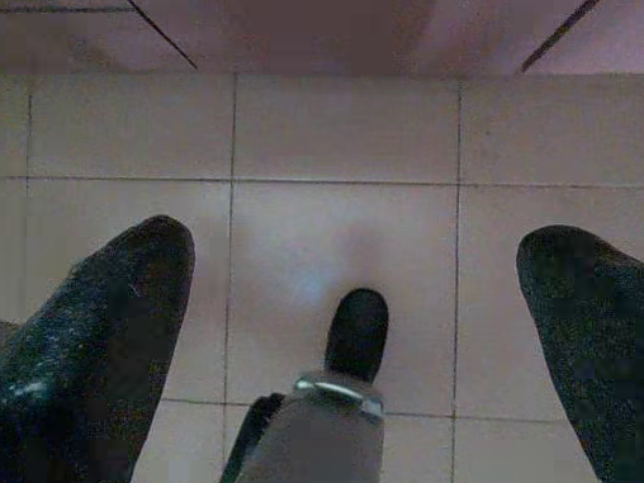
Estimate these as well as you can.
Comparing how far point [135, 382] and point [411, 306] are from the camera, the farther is point [411, 306].
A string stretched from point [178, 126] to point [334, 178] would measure 22.1 cm.
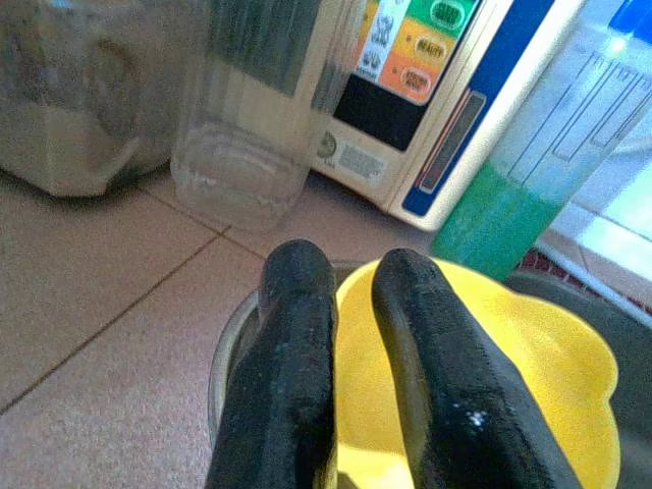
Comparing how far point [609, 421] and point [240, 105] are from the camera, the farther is point [240, 105].
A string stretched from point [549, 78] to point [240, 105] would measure 18.0 cm.
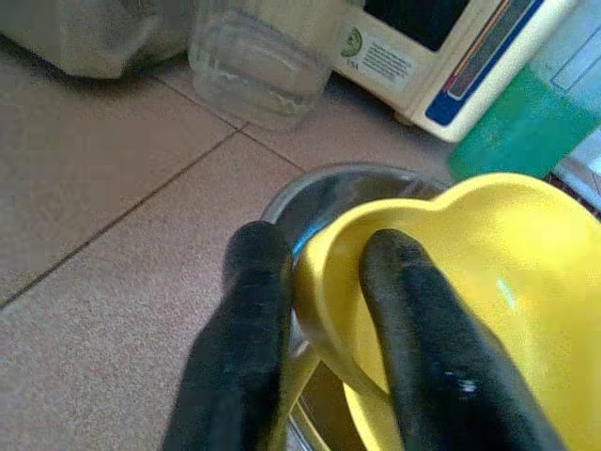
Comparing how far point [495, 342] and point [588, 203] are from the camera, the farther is point [588, 203].
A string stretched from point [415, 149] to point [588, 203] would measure 19.5 cm.
